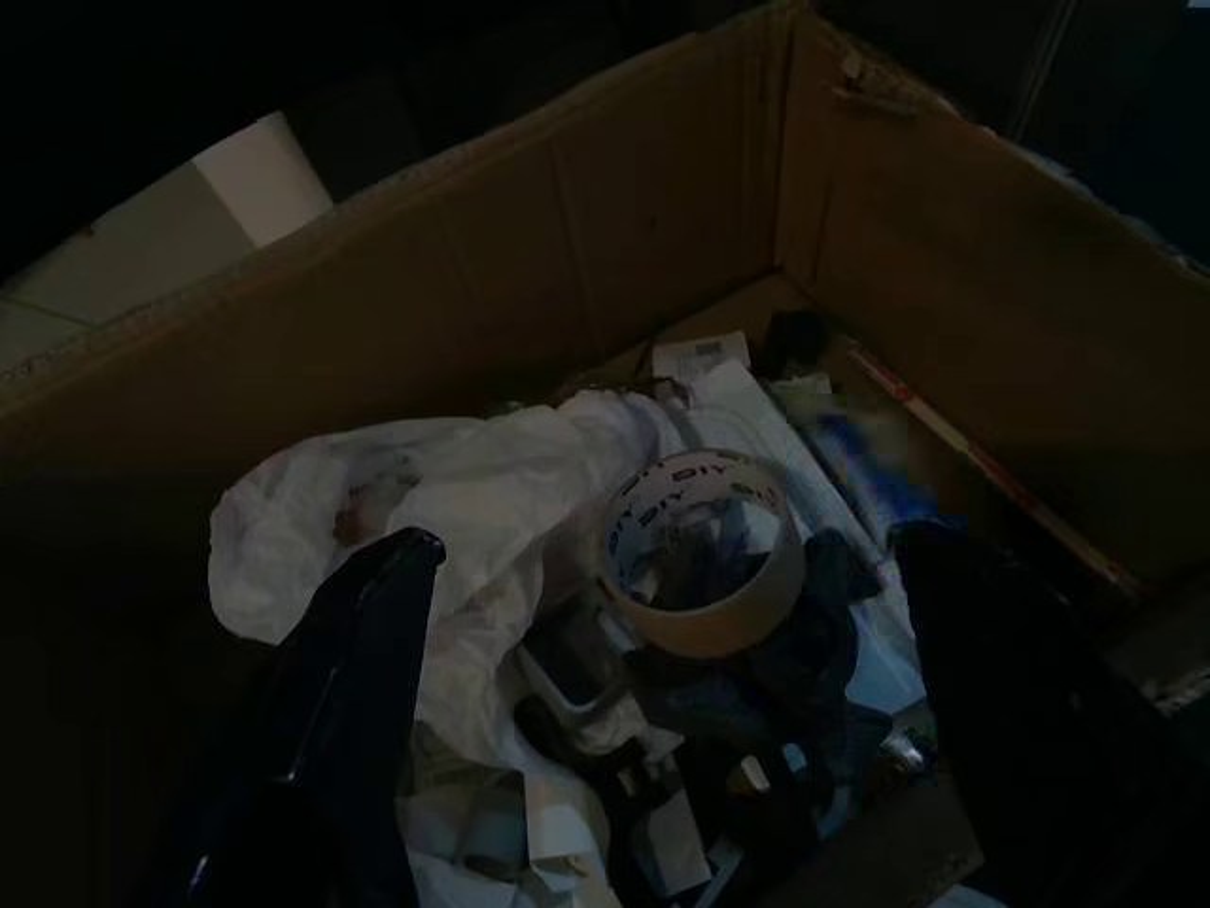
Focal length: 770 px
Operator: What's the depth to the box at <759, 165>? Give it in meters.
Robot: The camera is 0.40 m from the box at <759, 165>.
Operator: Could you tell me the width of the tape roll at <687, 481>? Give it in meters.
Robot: Somewhere near 0.08 m.
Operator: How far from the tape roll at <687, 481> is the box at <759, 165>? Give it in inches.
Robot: Roughly 7 in in a straight line.
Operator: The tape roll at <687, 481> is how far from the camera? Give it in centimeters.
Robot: About 32 cm.
